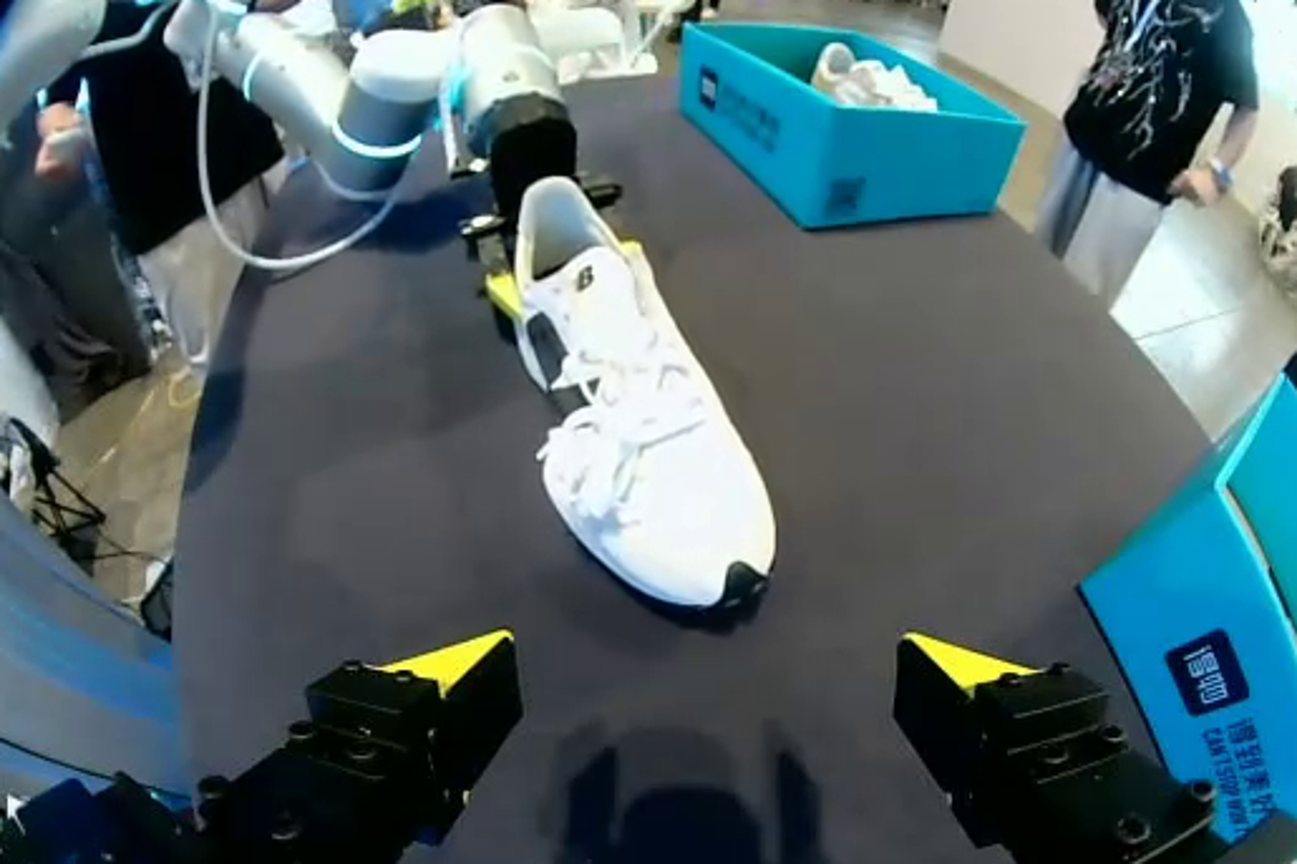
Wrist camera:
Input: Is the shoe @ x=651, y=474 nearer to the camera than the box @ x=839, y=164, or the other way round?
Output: The shoe.
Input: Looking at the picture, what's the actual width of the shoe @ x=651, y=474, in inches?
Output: About 3.8 inches.
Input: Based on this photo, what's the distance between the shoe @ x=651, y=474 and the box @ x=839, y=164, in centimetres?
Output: About 36.9 centimetres.
